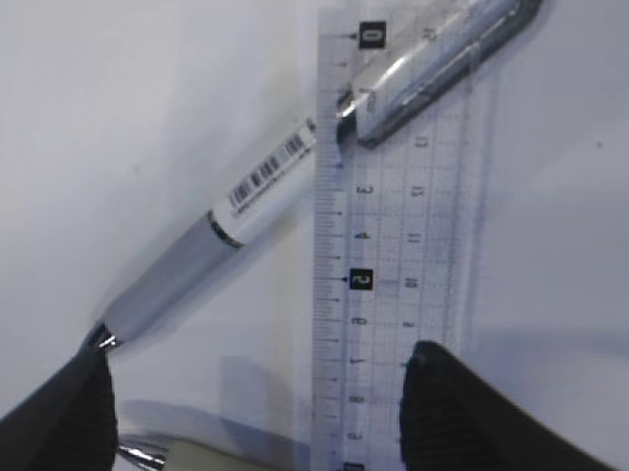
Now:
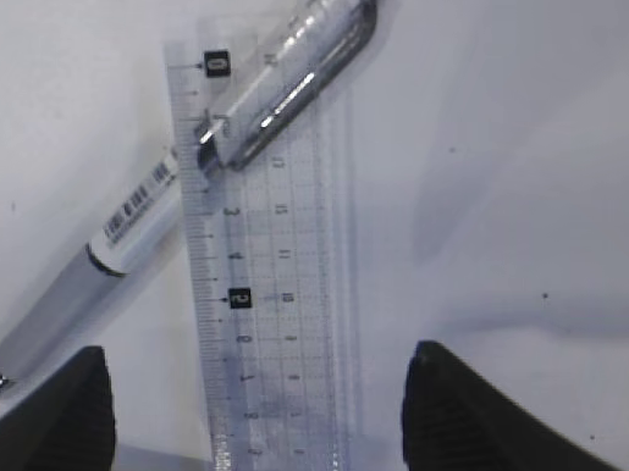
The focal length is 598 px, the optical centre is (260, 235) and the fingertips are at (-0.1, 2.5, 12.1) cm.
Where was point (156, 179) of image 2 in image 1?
[289, 151]
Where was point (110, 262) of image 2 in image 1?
[232, 232]
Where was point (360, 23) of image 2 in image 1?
[525, 1]
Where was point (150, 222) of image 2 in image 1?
[278, 194]
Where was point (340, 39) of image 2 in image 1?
[503, 16]
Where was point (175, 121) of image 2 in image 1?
[318, 91]
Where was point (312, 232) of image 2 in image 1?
[446, 217]
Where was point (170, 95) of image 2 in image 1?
[317, 65]
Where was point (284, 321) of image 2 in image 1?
[403, 307]
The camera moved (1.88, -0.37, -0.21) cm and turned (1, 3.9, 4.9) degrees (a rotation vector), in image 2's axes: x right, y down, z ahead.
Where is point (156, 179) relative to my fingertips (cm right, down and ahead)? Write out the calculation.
In image 1: (289, 151)
Lens distortion: small
With the camera's turn undone = (289, 151) rotated by (-1, -3.9, -4.9) degrees = (241, 161)
Shift in x = 241 - 156 = 85 px
Pixels from centre = 241 - 260 = -19 px
Depth = (focal length * move right - pixels from centre * move ahead) / shift = (598 * 1.88 - (-19) * (-0.21)) / 85 = (1124.24 - 3.99) / 85 = 1120.25 / 85 = 13.2 cm
Right of the camera = (x - centre x) * depth / focal length = (156 - 260) * 13.2 / 598 = -2.3 cm
Down from the camera = (y - centre y) * depth / focal length = (179 - 235) * 13.2 / 598 = -1.2 cm
Offset = (right, down, depth) - fingertips = (-2.3, -1.2, 13.2) - (-0.1, 2.5, 12.1) = (-2.2, -3.7, 1.1) cm
If I closed now, would that point be between the fingertips? no
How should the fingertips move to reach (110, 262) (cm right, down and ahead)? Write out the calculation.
In image 1: (232, 232)
Lens distortion: small
With the camera's turn undone = (232, 232) rotated by (-1, -3.9, -4.9) degrees = (191, 247)
Shift in x = 191 - 110 = 81 px
Pixels from centre = 191 - 260 = -69 px
Depth = (focal length * move right - pixels from centre * move ahead) / shift = (598 * 1.88 - (-69) * (-0.21)) / 81 = (1124.24 - 14.49) / 81 = 1109.75 / 81 = 13.7 cm
Right of the camera = (x - centre x) * depth / focal length = (110 - 260) * 13.7 / 598 = -3.4 cm
Down from the camera = (y - centre y) * depth / focal length = (262 - 235) * 13.7 / 598 = 0.6 cm
Offset = (right, down, depth) - fingertips = (-3.4, 0.6, 13.7) - (-0.1, 2.5, 12.1) = (-3.3, -1.9, 1.6) cm
If I closed now, would that point be between the fingertips? no
